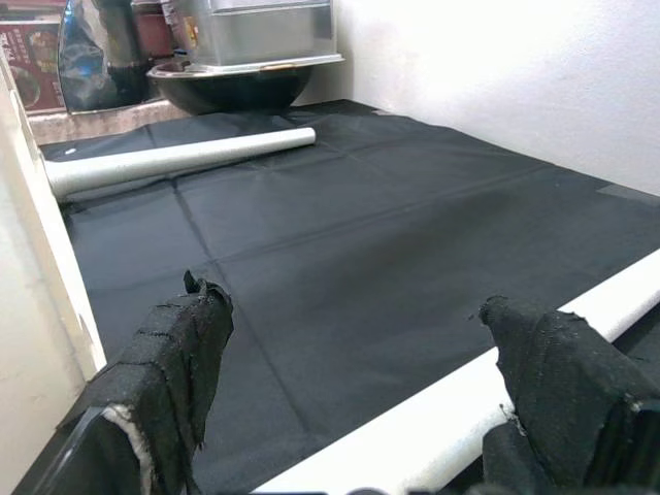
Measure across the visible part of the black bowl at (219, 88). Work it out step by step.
Physical size ≈ 29.0 cm
Endpoints: (157, 87), (300, 91)
Size in pixels = √((300 − 157)² + (91 − 87)²) = 143 px
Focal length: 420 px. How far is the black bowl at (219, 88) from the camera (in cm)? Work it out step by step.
Distance from the camera = focal length × physical size ÷ size in pixels = 420 × 29.0 ÷ 143 = 85.2 cm
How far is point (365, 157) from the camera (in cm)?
60.0
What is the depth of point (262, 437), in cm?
20.3
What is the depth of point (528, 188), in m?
0.480
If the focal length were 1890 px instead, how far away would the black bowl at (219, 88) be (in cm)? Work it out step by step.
Distance from the camera = focal length × physical size ÷ size in pixels = 1890 × 29.0 ÷ 143 = 383.3 cm
